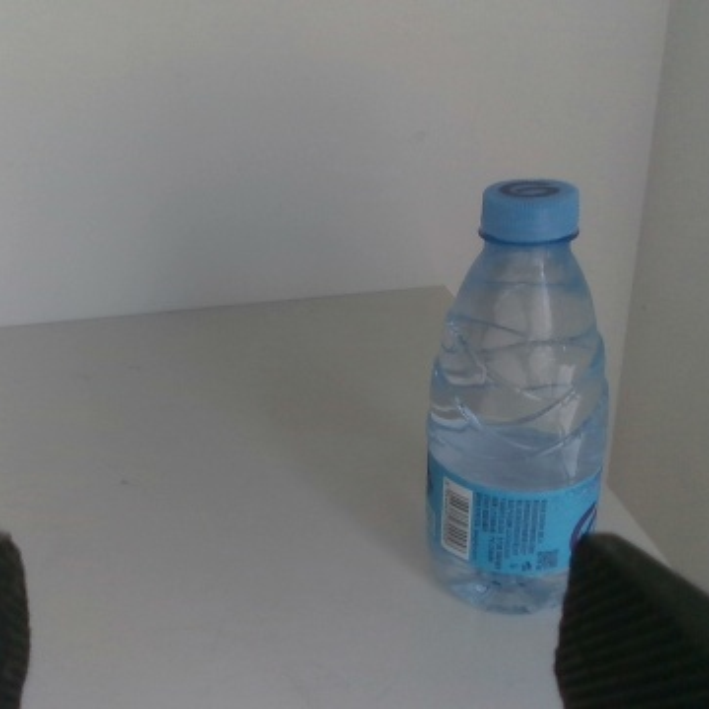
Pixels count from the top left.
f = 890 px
The gripper's remaining advance to be level with the blue cap near (528, 205) is 20 cm.
The bottle near (518, 386) is located 22 cm from the end effector's fingertips.
To line the gripper up with the blue cap near (528, 205), it needs to move 9 cm to the right.
